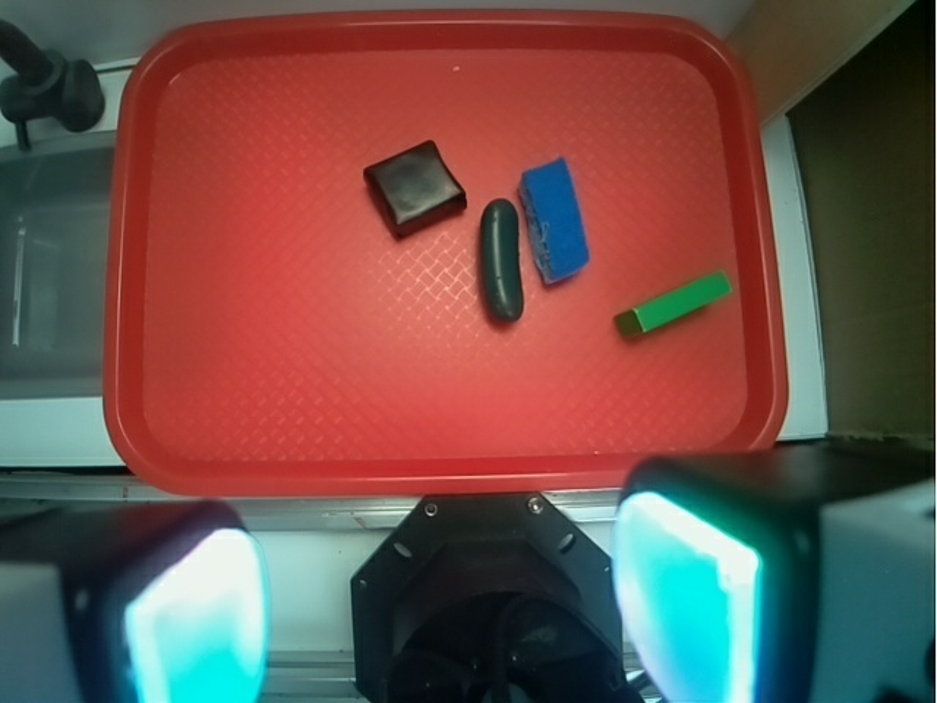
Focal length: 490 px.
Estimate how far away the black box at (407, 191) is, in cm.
29.4
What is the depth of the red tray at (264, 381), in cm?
30.3
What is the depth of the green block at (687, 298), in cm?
28.6
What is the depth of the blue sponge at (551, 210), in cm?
30.0
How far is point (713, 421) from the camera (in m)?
0.30
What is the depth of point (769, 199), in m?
0.29
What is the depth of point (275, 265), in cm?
29.8
